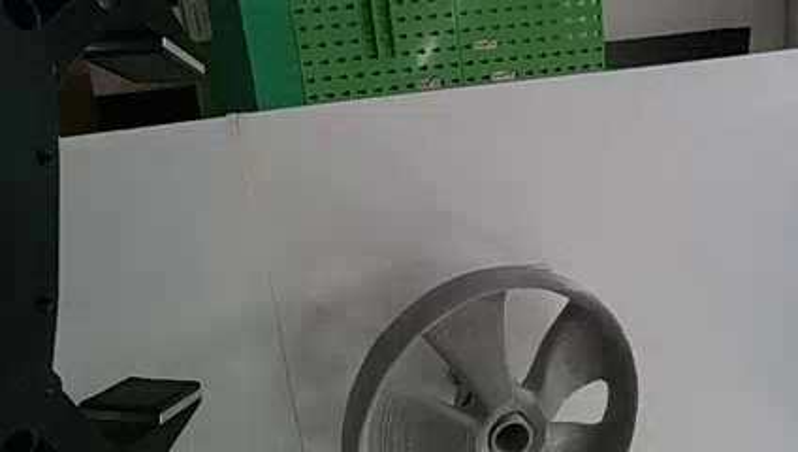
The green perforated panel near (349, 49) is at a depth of 115.8 cm.
